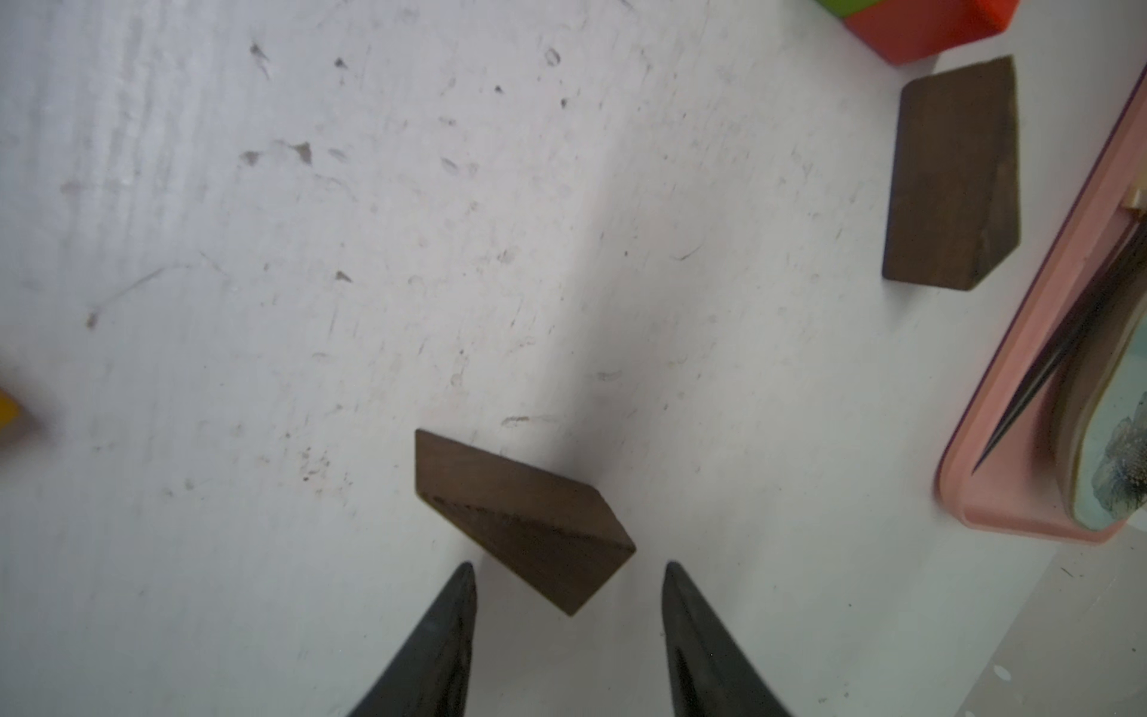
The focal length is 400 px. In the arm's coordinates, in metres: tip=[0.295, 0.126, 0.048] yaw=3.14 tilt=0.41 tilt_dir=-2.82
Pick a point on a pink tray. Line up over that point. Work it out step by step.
Pink tray: at (1001, 496)
Where the gripper would land: (558, 550)
Gap right in the picture: about 0.293 m
Gap up in the picture: about -0.079 m, ignoring height (the point only appears above the landing spot because of the viewpoint)
Picture right, in the arm's axes = (cos(yaw), sin(yaw)) = (cos(3.14), sin(3.14)) = (-1.000, 0.002)
Picture up, in the arm's axes = (-sin(yaw), cos(yaw)) = (-0.002, -1.000)
Move = gap right * picture right + gap up * picture up = 0.293 * (-1.000, 0.002) + (-0.079) * (-0.002, -1.000) = (-0.293, 0.080) m
New position = tip + move = (0.295, 0.126) + (-0.293, 0.080) = (0.002, 0.206) m
Distance to move = sqrt((-0.293)^2 + 0.080^2) = 0.304 m
Lined up to begin with (within 0.02 m)? 0.304 >= 0.02, so no
